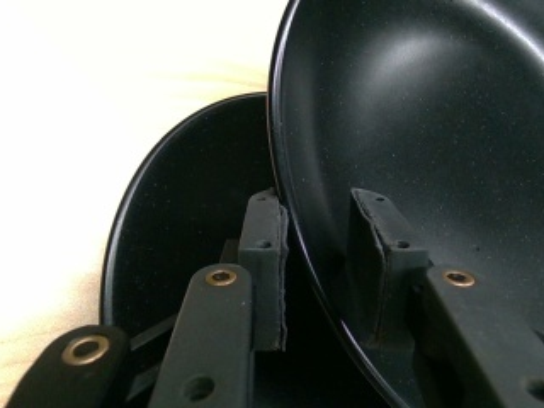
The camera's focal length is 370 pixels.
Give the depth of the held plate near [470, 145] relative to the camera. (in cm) 17.1 cm
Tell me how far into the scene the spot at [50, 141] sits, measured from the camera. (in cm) 16.1 cm
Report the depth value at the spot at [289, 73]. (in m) 0.121 m
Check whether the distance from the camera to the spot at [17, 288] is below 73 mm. No
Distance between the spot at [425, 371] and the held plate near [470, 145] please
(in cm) 13.6 cm
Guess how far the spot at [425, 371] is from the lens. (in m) 0.068 m
